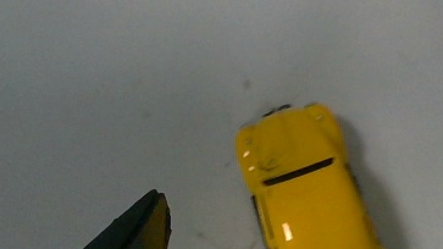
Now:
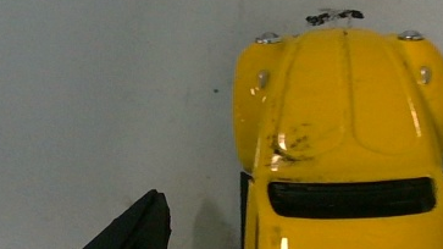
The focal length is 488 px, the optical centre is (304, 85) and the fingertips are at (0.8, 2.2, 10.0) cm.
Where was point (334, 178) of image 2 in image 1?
[290, 170]
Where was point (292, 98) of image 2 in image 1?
[262, 144]
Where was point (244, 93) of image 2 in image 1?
[241, 155]
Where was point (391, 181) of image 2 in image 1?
[316, 163]
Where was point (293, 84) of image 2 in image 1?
[262, 139]
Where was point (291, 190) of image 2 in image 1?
[272, 179]
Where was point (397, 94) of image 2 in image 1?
[308, 129]
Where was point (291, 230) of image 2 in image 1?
[274, 189]
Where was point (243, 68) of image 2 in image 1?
[238, 141]
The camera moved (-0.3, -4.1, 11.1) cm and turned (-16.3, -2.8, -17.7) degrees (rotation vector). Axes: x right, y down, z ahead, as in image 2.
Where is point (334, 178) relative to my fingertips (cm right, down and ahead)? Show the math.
In image 1: (290, 170)
Lens distortion: small
With the camera's turn undone = (290, 170) rotated by (16.3, 2.8, 17.7) degrees = (310, 28)
Disparity in y = 28 - 178 = -150 px
Pixels from centre = 28 - 85 = -57 px
Depth = (focal length * move down - pixels from centre * move ahead) / disparity = (488 * (-4.1) - (-57) * 11.1) / (-150) = (-2000.8 - (-632.7)) / (-150) = -1368.1 / (-150) = 9.1 cm
Right of the camera = (x - centre x) * depth / focal length = (334 - 304) * 9.1 / 488 = 0.6 cm
Down from the camera = (y - centre y) * depth / focal length = (178 - 85) * 9.1 / 488 = 1.7 cm
Offset = (right, down, depth) - fingertips = (0.6, 1.7, 9.1) - (0.8, 2.2, 10.0) = (-0.2, -0.5, -0.9) cm
Between the fingers? yes
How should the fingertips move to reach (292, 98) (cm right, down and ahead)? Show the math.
In image 1: (262, 144)
Lens distortion: small
With the camera's turn undone = (262, 144) rotated by (16.3, 2.8, 17.7) degrees = (291, -6)
Disparity in y = -6 - 98 = -104 px
Pixels from centre = -6 - 85 = -91 px
Depth = (focal length * move down - pixels from centre * move ahead) / disparity = (488 * (-4.1) - (-91) * 11.1) / (-104) = (-2000.8 - (-1010.1)) / (-104) = -990.7 / (-104) = 9.5 cm
Right of the camera = (x - centre x) * depth / focal length = (292 - 304) * 9.5 / 488 = -0.2 cm
Down from the camera = (y - centre y) * depth / focal length = (98 - 85) * 9.5 / 488 = 0.3 cm
Offset = (right, down, depth) - fingertips = (-0.2, 0.3, 9.5) - (0.8, 2.2, 10.0) = (-1.0, -1.9, -0.5) cm
Between the fingers? no
